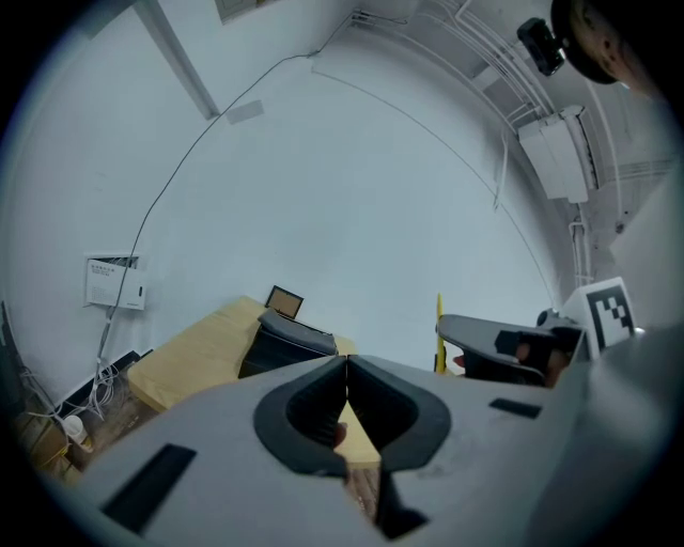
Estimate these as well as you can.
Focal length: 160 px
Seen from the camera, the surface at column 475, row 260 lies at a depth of 36.6 inches.
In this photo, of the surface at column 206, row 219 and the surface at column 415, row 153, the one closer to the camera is the surface at column 206, row 219.
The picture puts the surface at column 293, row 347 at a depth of 16.2 inches.
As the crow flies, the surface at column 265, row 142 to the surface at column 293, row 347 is 36.0 inches.
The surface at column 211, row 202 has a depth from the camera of 23.7 inches.
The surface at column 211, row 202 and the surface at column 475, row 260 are 62.5 inches apart.
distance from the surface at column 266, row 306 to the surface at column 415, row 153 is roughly 45.6 inches
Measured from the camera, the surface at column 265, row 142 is 24.5 inches away.
